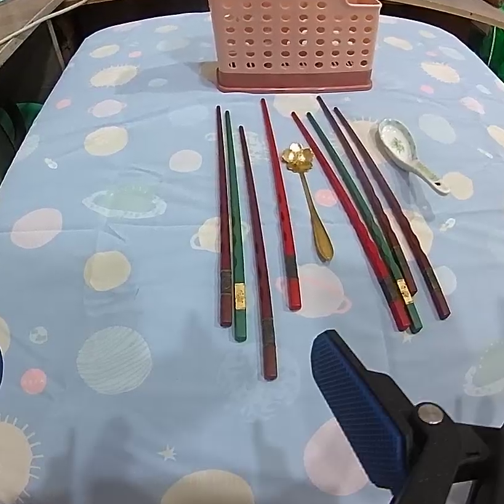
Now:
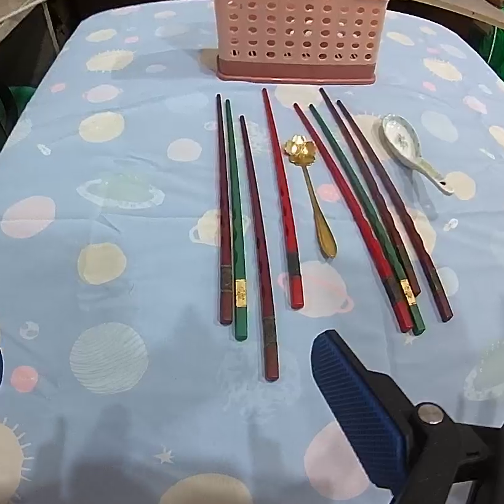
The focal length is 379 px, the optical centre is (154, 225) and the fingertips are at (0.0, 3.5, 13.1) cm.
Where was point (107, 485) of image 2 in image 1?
[113, 482]
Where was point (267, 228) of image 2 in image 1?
[265, 234]
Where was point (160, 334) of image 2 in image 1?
[163, 337]
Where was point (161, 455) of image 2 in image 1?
[164, 452]
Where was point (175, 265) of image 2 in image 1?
[177, 271]
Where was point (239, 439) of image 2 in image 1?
[241, 437]
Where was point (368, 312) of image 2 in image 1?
[365, 311]
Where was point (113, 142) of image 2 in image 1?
[117, 155]
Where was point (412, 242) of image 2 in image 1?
[409, 243]
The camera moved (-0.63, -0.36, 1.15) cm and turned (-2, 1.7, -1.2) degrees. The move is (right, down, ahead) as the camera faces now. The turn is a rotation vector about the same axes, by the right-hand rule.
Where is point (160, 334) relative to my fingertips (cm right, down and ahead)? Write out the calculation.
In image 1: (163, 337)
Lens distortion: small
With the camera's turn undone = (163, 337) rotated by (2, -1.7, 1.2) degrees = (150, 323)
Parallax in y = 323 - 334 = -11 px
Pixels from centre = 323 - 225 = 98 px
Depth = (focal length × move down - pixels from centre × move ahead) / parallax = (379 × (-0.36) - 98 × 1.15) / (-11) = (-136.44 - 112.7) / (-11) = -249.14 / (-11) = 22.6 cm
Right of the camera ≈ 0.4 cm
Down from the camera ≈ 6.7 cm
Offset = (right, down, depth) - fingertips = (0.4, 6.7, 22.6) - (0.0, 3.5, 13.1) = (0.4, 3.2, 9.5) cm
Would closing now pinch that exact spot? no
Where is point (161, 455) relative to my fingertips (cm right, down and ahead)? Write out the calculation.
In image 1: (164, 452)
Lens distortion: large, but it has little effect on this depth
With the camera's turn undone = (164, 452) rotated by (2, -1.7, 1.2) degrees = (148, 434)
Parallax in y = 434 - 455 = -21 px
Pixels from centre = 434 - 225 = 209 px
Depth = (focal length × move down - pixels from centre × move ahead) / parallax = (379 × (-0.36) - 209 × 1.15) / (-21) = (-136.44 - 240.35) / (-21) = -376.79 / (-21) = 17.9 cm
Right of the camera ≈ 0.4 cm
Down from the camera ≈ 12.6 cm
Offset = (right, down, depth) - fingertips = (0.4, 12.6, 17.9) - (0.0, 3.5, 13.1) = (0.4, 9.1, 4.8) cm
Would closing now pinch that exact spot? no
